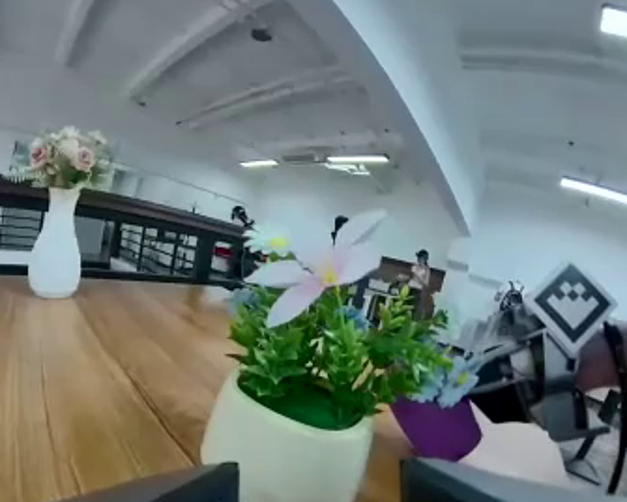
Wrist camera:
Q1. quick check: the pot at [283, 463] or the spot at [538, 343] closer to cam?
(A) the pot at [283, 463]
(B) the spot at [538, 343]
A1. A

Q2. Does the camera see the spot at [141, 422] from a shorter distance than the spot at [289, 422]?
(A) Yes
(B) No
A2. B

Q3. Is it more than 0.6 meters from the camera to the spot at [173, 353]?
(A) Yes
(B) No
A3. B

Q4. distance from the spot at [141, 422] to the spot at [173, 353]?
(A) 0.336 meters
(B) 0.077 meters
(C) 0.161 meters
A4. C

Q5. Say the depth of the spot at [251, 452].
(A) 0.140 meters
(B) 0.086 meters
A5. A

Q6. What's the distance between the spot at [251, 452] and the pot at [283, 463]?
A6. 0.021 meters

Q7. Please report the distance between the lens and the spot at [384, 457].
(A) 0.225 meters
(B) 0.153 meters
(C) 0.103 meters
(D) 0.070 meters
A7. A

